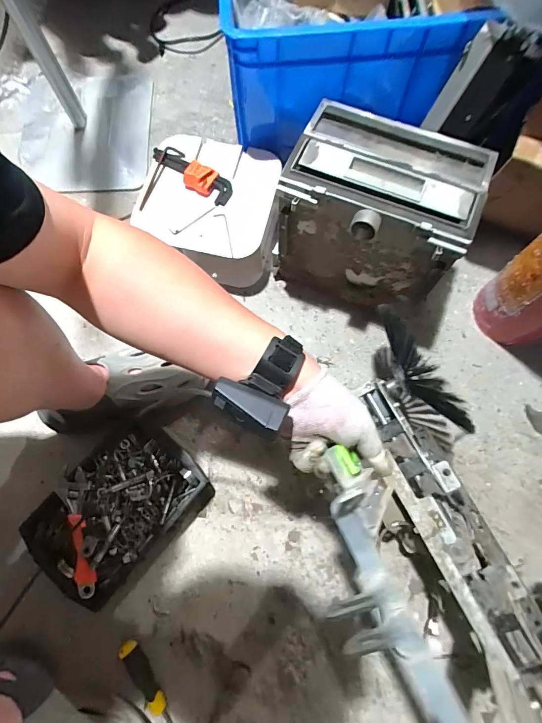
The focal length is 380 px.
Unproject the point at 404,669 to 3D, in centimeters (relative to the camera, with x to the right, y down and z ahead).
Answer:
(20.3, 46.9, 57.3)

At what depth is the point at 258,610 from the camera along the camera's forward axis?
60.5cm

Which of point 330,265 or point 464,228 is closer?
point 464,228

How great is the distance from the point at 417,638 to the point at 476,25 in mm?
929

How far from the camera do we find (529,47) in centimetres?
50.7

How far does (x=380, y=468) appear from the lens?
370 millimetres

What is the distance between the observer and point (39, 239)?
291 mm

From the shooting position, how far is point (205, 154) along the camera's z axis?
75.0cm

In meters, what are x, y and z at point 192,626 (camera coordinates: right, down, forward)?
(-0.125, 0.422, 0.599)

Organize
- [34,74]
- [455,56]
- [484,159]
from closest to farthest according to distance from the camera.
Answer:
[484,159] < [455,56] < [34,74]

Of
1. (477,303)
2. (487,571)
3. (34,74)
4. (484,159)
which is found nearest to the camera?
(487,571)

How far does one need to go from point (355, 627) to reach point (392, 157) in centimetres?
72.4

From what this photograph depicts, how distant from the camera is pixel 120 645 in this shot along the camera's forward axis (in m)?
0.578

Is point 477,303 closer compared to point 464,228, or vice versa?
point 464,228

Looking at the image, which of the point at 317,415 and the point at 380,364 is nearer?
the point at 317,415

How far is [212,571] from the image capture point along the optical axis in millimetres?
621

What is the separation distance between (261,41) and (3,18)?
712 millimetres

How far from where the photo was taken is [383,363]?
2.301 feet

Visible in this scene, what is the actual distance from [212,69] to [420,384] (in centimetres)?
94.6

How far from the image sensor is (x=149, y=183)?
0.738 m

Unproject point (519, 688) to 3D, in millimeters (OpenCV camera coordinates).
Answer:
(278, 366, 421)

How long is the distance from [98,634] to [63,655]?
0.054 metres

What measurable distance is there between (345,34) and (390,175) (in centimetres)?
22.7
